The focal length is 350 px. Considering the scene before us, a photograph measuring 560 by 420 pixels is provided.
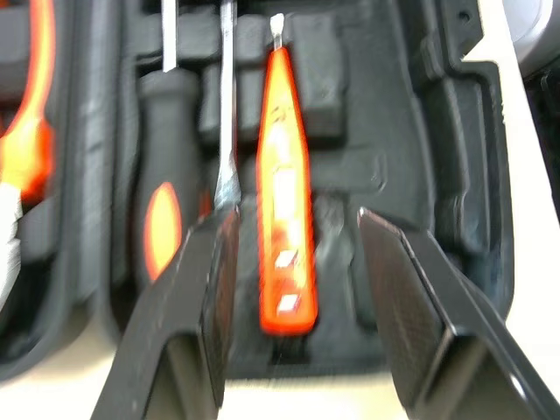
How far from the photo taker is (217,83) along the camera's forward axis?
14.8cm

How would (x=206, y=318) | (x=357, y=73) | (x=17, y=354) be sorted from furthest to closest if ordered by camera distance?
(x=357, y=73), (x=17, y=354), (x=206, y=318)

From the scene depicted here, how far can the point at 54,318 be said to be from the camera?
0.371ft

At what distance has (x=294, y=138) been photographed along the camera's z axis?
0.459 feet

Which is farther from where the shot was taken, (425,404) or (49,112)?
(49,112)

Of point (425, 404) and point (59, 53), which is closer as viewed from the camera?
point (425, 404)

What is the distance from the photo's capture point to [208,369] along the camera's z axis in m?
0.063

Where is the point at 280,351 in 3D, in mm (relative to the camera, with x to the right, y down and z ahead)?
(0, 52, 126)

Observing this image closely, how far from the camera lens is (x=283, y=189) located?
136mm

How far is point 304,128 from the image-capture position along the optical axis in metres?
0.145

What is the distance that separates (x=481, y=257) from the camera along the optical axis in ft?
0.435

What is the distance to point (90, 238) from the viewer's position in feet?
0.388

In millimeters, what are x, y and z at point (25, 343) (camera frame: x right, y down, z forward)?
(-86, 45, 115)

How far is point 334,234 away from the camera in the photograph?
13.8cm

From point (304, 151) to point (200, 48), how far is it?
0.064 meters

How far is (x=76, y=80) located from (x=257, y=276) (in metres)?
0.105

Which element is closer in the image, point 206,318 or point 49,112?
point 206,318

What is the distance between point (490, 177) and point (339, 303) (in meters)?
0.078

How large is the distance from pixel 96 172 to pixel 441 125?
139mm

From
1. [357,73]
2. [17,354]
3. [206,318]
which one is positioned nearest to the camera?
[206,318]

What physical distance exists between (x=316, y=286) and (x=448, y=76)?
0.339ft

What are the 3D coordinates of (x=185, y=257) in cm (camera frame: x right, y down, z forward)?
(-1.9, 1.0, 7.0)
